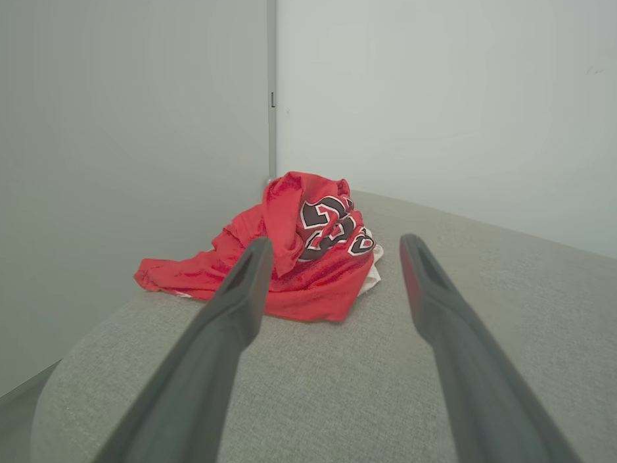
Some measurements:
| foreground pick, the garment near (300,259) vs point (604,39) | The garment near (300,259). |
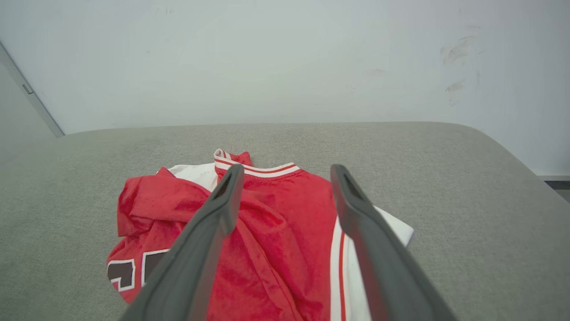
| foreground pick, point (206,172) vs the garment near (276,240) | The garment near (276,240). |
